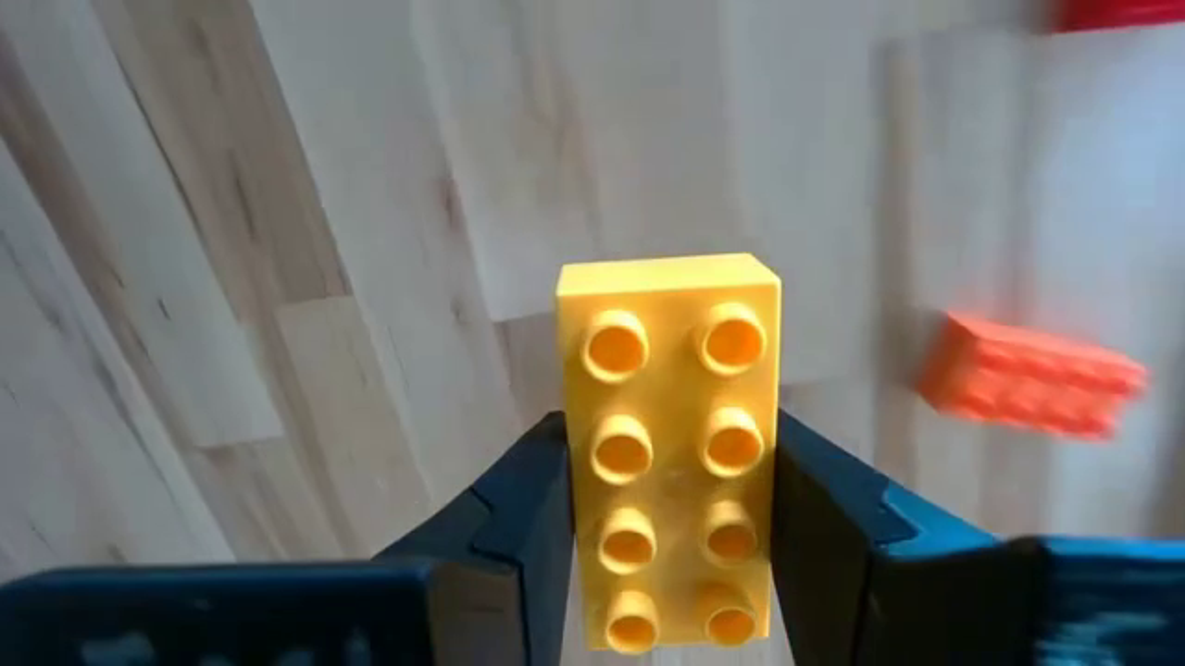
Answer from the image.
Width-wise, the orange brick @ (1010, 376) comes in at 1.3 in.
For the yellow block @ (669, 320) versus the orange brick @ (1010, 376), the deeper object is the orange brick.
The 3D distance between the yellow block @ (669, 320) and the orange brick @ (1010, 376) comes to 7.0 in.
